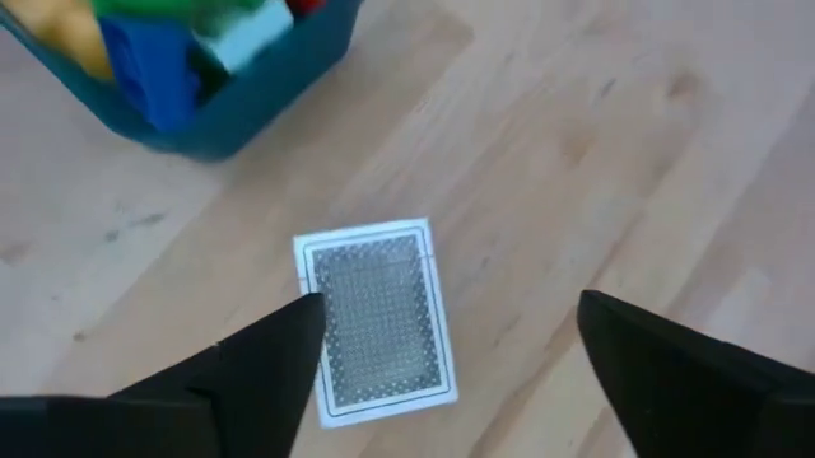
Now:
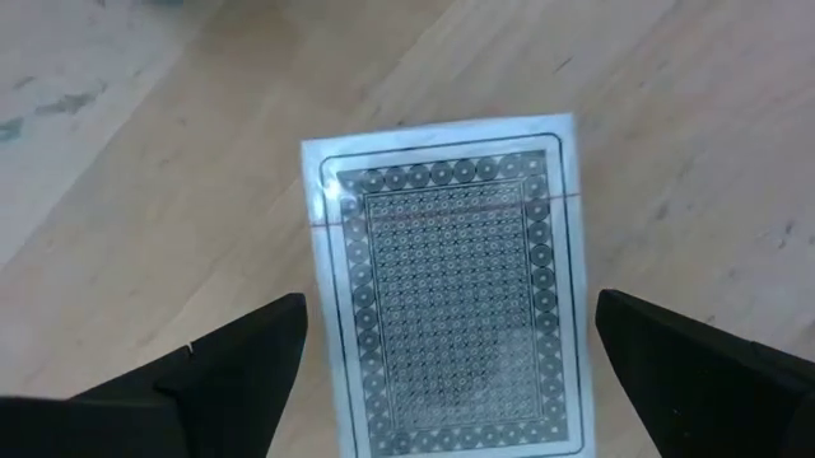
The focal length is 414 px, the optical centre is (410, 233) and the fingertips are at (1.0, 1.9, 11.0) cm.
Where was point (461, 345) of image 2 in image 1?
[382, 337]
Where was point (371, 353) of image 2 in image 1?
[333, 346]
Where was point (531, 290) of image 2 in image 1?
[415, 307]
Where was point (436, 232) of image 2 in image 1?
[364, 278]
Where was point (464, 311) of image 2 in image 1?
[382, 318]
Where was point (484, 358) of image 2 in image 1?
[394, 343]
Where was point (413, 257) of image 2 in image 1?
[353, 292]
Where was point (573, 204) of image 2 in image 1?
[432, 260]
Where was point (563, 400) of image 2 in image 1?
[437, 362]
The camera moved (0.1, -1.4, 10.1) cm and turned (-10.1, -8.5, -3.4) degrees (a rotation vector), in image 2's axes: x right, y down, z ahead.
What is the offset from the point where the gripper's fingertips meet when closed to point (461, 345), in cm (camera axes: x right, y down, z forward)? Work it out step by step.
Same point in image 1: (382, 337)
Lens distortion: small
Corrected for the turn = (382, 337) rotated by (10.1, 8.5, 3.4) degrees = (440, 262)
Shift in y = 262 − 345 = -83 px
Pixels from centre = 262 − 233 = 29 px
Depth = (focal length × move down − pixels from centre × move ahead) / shift = (414 × (-1.4) − 29 × 10.1) / (-83) = (-579.6 − 292.9) / (-83) = -872.5 / (-83) = 10.5 cm
Right of the camera = (x − centre x) × depth / focal length = (461 − 410) × 10.5 / 414 = 1.3 cm
Down from the camera = (y − centre y) × depth / focal length = (345 − 233) × 10.5 / 414 = 2.8 cm
Offset = (right, down, depth) − fingertips = (1.3, 2.8, 10.5) − (1.0, 1.9, 11.0) = (0.3, 0.9, -0.5) cm
Between the fingers? yes
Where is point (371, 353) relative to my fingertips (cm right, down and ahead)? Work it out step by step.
Same point in image 1: (333, 346)
Lens distortion: small
Corrected for the turn = (333, 346) rotated by (10.1, 8.5, 3.4) degrees = (393, 266)
Shift in y = 266 − 353 = -87 px
Pixels from centre = 266 − 233 = 33 px
Depth = (focal length × move down − pixels from centre × move ahead) / shift = (414 × (-1.4) − 33 × 10.1) / (-87) = (-579.6 − 333.3) / (-87) = -912.9 / (-87) = 10.5 cm
Right of the camera = (x − centre x) × depth / focal length = (371 − 410) × 10.5 / 414 = -1.0 cm
Down from the camera = (y − centre y) × depth / focal length = (353 − 233) × 10.5 / 414 = 3.0 cm
Offset = (right, down, depth) − fingertips = (-1.0, 3.0, 10.5) − (1.0, 1.9, 11.0) = (-2.0, 1.1, -0.5) cm
Between the fingers? maybe
